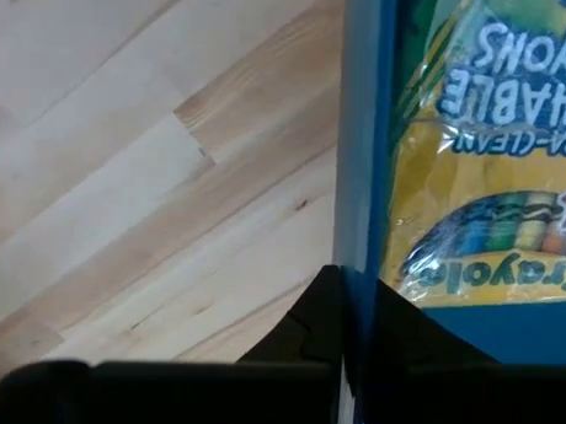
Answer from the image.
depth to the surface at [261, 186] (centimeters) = 28
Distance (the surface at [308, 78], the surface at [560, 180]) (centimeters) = 18
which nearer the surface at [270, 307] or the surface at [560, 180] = surface at [560, 180]
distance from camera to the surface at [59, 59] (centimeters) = 24
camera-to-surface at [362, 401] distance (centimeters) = 8
